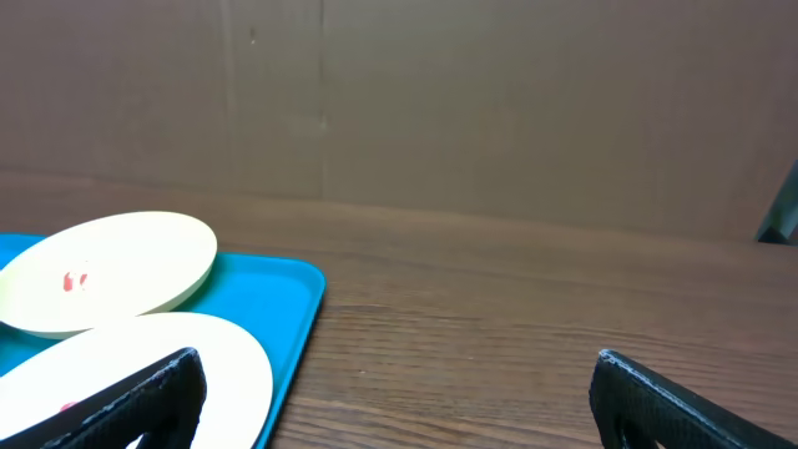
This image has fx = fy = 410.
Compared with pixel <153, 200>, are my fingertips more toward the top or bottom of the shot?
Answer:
bottom
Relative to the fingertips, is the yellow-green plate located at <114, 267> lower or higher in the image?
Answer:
higher
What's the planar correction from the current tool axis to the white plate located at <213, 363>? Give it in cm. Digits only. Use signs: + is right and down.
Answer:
[-14.1, 15.7]
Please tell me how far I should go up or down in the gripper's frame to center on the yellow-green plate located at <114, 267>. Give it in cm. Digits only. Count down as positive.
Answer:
14.4
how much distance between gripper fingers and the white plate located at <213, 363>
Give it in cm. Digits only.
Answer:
26.8
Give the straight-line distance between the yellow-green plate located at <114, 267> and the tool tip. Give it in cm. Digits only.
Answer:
43.5
